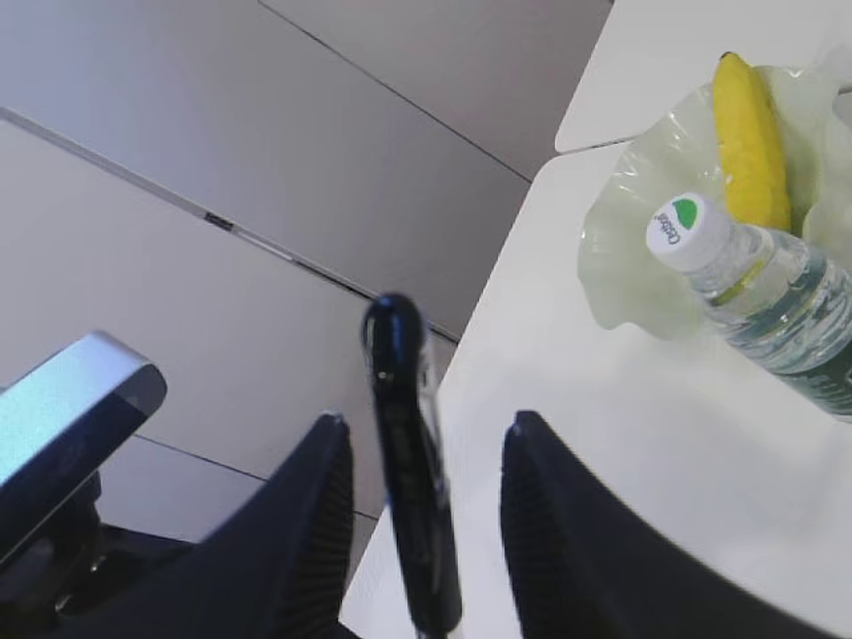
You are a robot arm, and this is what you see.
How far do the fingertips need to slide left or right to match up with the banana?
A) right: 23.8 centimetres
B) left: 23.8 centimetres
A
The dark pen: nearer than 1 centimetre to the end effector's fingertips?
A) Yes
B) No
B
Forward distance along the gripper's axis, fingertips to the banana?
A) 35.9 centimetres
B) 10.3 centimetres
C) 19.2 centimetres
A
